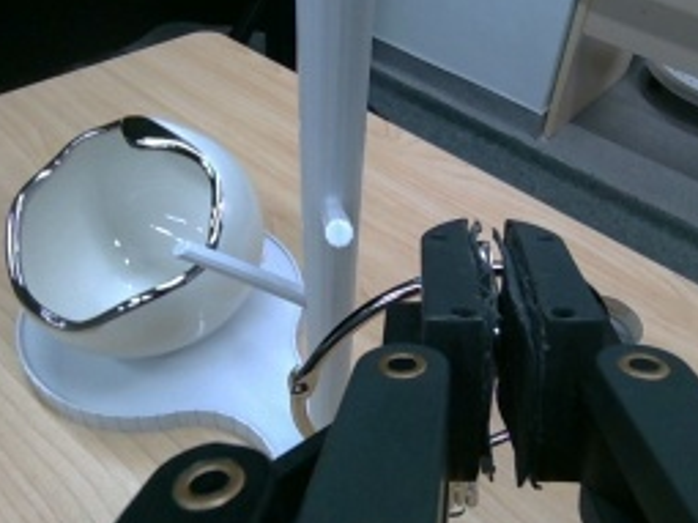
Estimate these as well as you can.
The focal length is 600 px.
Q1. Can I get the width of the bowl at [143, 187]? Give it in cm. Answer in a sentence.
A1. The bowl at [143, 187] is approximately 12.6 centimetres in width.

Q2. If I'm looking through this camera, how far away is the bowl at [143, 187]? Give it in cm. Answer in a sentence.
A2. The distance from the camera to the bowl at [143, 187] is 36.5 centimetres.

